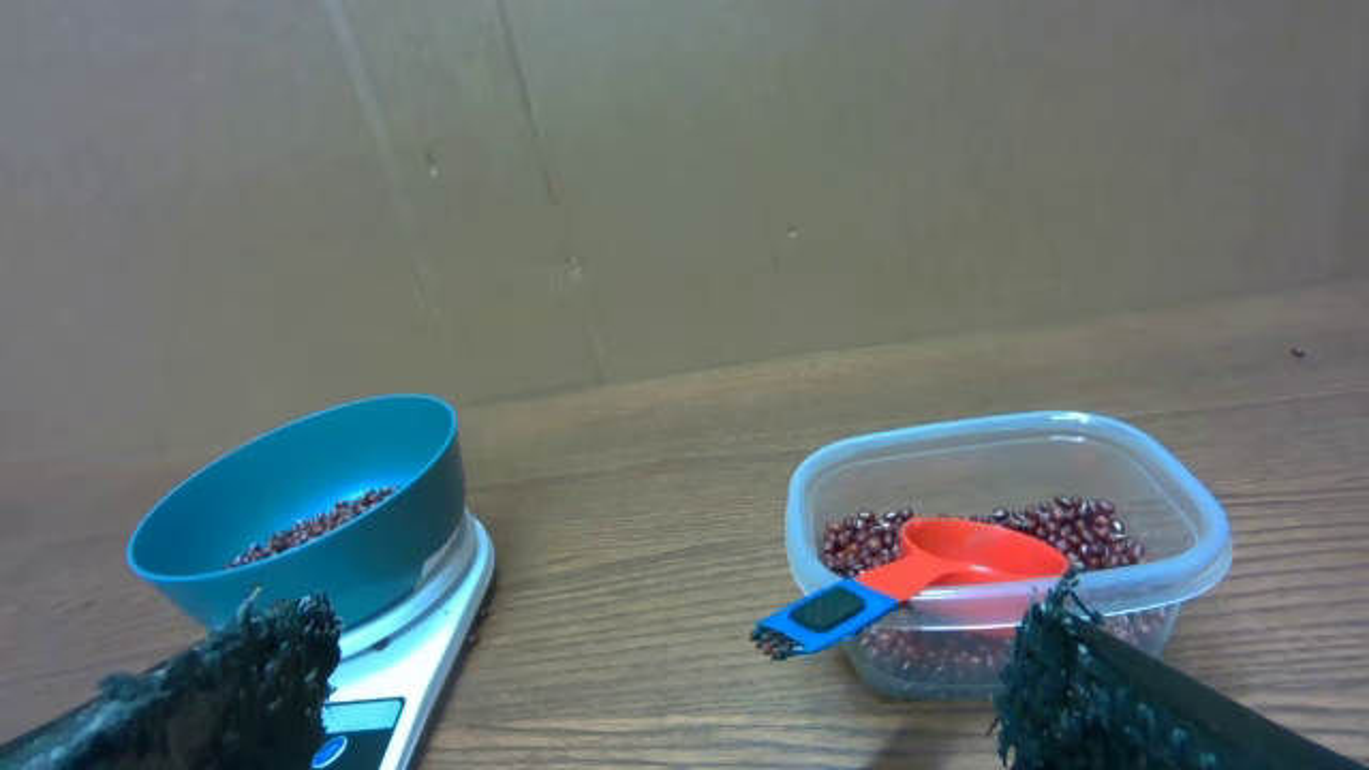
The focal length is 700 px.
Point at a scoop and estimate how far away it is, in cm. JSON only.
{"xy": [786, 638], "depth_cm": 21.1}
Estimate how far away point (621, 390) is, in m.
0.639
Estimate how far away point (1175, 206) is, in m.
0.533
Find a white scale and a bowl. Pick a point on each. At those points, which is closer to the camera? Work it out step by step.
White scale: pixel (401, 651), depth ≈ 34.7 cm
Bowl: pixel (377, 441), depth ≈ 44.7 cm
Depths: 34.7 < 44.7
Closer to the camera: white scale
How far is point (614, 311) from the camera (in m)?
0.627
